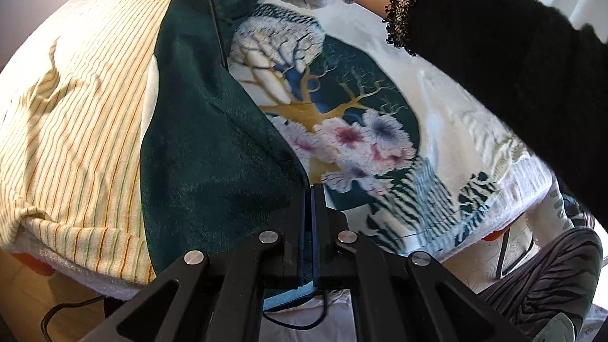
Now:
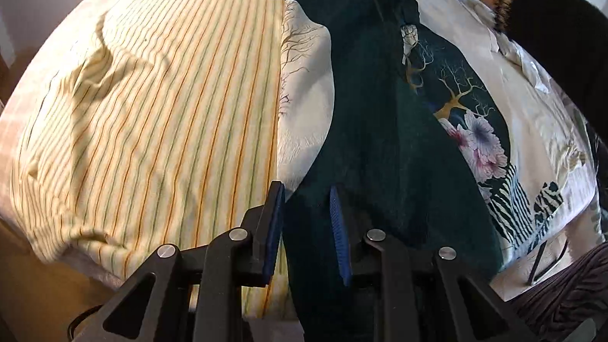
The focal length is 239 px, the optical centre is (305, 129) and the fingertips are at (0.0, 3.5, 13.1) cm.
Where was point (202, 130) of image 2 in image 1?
[116, 134]
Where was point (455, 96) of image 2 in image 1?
[355, 98]
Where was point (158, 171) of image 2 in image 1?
[84, 166]
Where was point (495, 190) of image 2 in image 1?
[396, 180]
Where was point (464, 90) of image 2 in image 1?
[369, 92]
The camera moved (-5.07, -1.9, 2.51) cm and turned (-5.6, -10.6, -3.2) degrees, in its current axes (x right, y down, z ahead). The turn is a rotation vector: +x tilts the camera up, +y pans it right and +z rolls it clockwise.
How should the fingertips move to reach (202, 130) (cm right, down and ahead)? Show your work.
In image 1: (116, 134)
Lens distortion: large, but it has little effect on this depth
Without the rotation = (116, 134) rotated by (5.6, 10.6, 3.2) degrees = (179, 103)
Parallax in y = 103 - 130 = -27 px
Pixels from centre = 103 - 129 = -26 px
Depth = (focal length * move down - pixels from centre * move ahead) / parallax = (239 * (-1.9) - (-26) * 2.51) / (-27) = (-454.1 - (-65.26)) / (-27) = -388.84 / (-27) = 14.4 cm
Right of the camera: about -6.7 cm
Down from the camera: about 0.1 cm
From the fingertips = (right, down, depth) - fingertips = (-6.7, 0.1, 14.4) - (0.0, 3.5, 13.1) = (-6.7, -3.4, 1.3) cm
Is that point where the fingertips would close? no
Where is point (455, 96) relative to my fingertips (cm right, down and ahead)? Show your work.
In image 1: (355, 98)
Lens distortion: too large to triangulate
Estimated depth: about 20.4 cm
Right of the camera: about 15.1 cm
Down from the camera: about -3.3 cm
From the fingertips = (right, down, depth) - fingertips = (15.1, -3.3, 20.4) - (0.0, 3.5, 13.1) = (15.1, -6.8, 7.3) cm
Is that point where the fingertips would close? no
